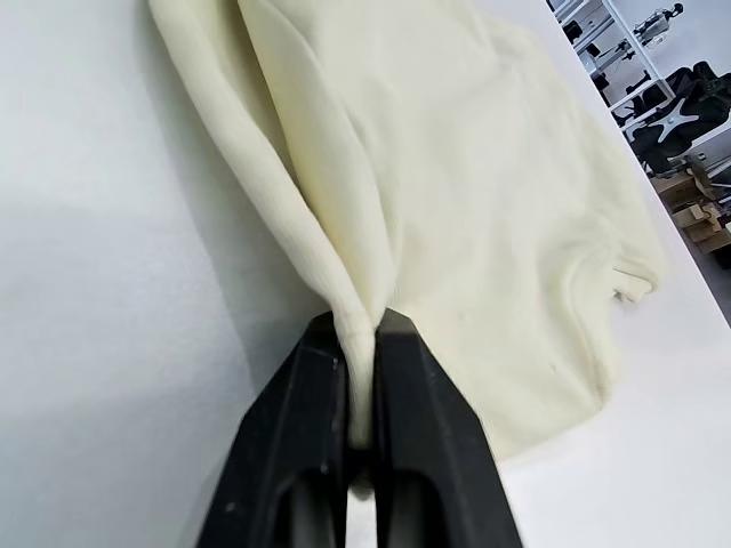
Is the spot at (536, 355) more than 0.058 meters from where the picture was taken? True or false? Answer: True.
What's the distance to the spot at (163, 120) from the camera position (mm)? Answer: 89 millimeters.
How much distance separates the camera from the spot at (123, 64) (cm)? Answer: 8.8 centimeters.
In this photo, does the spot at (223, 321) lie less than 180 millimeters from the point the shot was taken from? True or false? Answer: True.
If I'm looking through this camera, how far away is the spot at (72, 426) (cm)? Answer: 6.6 centimeters.
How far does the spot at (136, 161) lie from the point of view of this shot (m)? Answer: 0.082 meters.
